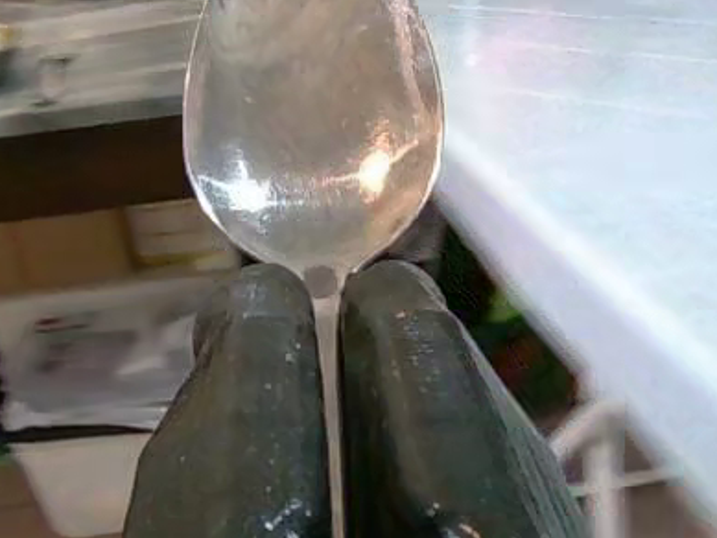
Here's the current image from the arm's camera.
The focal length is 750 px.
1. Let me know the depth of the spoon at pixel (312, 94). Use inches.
Around 4.6 in.
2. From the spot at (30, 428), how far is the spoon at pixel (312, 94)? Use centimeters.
My estimate is 91.9 cm.
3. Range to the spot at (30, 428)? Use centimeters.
Estimated at 90.7 cm.
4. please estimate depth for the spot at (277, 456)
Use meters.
About 0.060 m from the camera.
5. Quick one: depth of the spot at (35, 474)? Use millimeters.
That's 960 mm.
